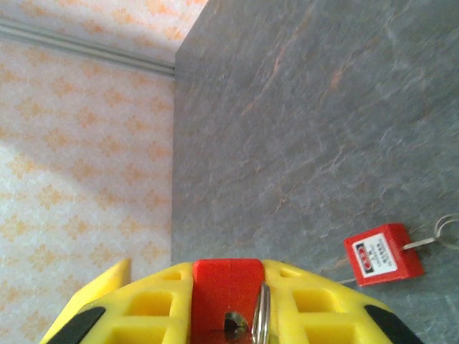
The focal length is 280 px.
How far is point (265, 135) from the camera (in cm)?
38.8
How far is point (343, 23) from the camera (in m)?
0.281
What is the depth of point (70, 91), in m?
0.726
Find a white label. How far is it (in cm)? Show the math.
Location: (375, 258)
Edge pixels: (367, 238), (381, 273)
Size in the image = √((381 − 367)² + (273 − 238)²) = 38 px
Real size ≈ 2.7 cm
Distance = focal length × real size ÷ size in the image = 280 × 2.7 ÷ 38 = 19.9 cm
